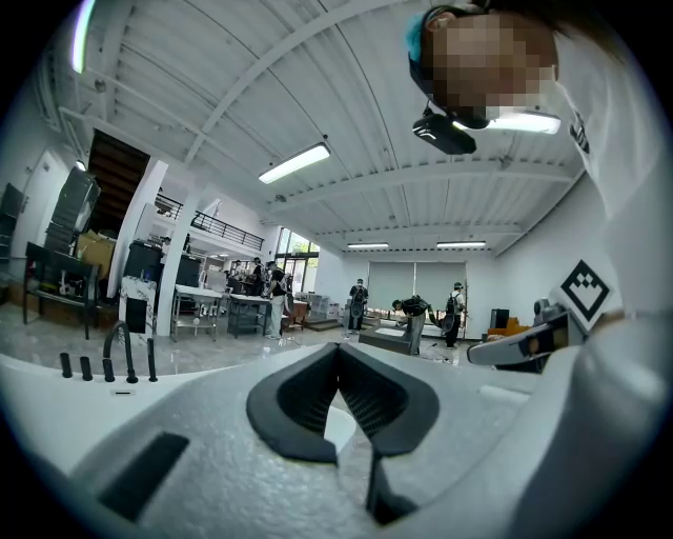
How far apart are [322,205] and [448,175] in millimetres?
2445

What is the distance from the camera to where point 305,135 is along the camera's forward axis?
1649 mm

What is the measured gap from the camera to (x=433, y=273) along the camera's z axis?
488.9cm

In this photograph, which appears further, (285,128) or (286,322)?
(286,322)

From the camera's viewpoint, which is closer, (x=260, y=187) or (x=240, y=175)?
(x=240, y=175)

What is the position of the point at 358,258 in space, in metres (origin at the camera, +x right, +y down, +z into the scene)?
(0.790, -0.250, 5.776)

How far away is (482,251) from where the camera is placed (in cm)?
425.5

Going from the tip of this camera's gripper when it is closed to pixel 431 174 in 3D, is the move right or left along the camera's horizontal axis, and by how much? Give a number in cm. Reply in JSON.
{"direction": "right", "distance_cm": 125.0}

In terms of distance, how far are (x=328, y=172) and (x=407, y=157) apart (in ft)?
3.908

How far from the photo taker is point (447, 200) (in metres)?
2.463

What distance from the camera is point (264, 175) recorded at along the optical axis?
6.516 feet

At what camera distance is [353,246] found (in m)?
4.767

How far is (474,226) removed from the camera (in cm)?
295.5

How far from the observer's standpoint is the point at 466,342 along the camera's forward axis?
3.818 metres

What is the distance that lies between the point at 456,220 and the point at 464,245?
682 mm

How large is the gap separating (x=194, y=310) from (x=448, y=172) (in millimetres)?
4646

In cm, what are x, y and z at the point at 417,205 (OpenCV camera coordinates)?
(159.6, -116.6, 281.2)

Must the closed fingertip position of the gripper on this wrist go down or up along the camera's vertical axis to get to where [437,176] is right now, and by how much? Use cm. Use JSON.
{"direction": "up", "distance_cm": 122.3}

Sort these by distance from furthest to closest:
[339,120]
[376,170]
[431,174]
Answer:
[376,170] > [431,174] > [339,120]

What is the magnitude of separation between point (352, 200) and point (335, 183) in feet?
2.056

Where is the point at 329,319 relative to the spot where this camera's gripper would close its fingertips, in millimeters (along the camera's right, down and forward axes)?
(-248, 1858, 5303)

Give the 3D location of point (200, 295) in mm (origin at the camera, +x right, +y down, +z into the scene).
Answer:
(-2107, 467, 1998)

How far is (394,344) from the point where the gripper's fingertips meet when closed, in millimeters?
1413

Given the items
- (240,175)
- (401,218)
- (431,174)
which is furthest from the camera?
(401,218)

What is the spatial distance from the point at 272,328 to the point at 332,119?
367.4 centimetres

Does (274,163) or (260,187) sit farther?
(260,187)

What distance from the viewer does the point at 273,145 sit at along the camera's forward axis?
1.820 meters
